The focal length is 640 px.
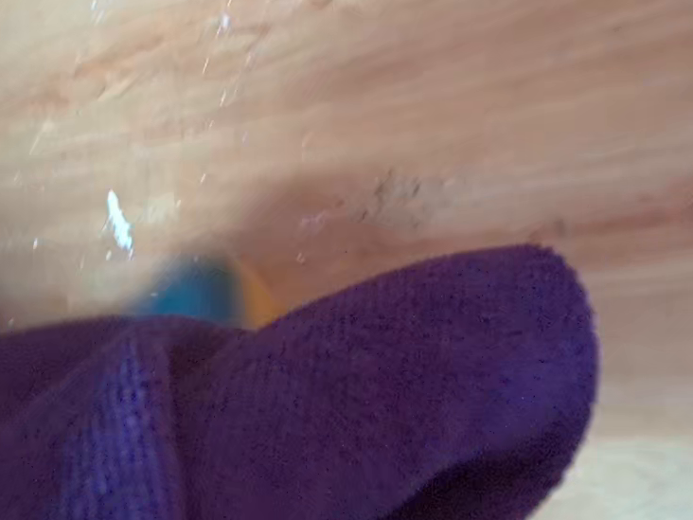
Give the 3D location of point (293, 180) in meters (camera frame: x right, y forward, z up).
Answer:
(-0.026, 0.284, 0.033)

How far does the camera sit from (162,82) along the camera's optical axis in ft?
0.992

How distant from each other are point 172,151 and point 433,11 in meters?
0.128

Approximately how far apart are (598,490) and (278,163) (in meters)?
0.160

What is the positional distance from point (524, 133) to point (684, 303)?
7.4 cm

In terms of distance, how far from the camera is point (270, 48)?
29.4 cm

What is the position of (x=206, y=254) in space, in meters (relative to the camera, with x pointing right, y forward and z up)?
(-0.065, 0.286, 0.002)

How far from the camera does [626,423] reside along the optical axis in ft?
0.825

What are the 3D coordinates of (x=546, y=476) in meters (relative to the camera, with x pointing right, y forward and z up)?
(0.026, 0.105, -0.029)

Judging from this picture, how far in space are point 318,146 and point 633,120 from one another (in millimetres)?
113

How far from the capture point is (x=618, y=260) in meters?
0.259

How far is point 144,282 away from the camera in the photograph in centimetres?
28.9

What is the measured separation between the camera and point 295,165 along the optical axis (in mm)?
284

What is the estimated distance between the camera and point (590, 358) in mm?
101

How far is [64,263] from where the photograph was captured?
29.9 cm

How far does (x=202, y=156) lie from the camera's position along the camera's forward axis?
29.3cm
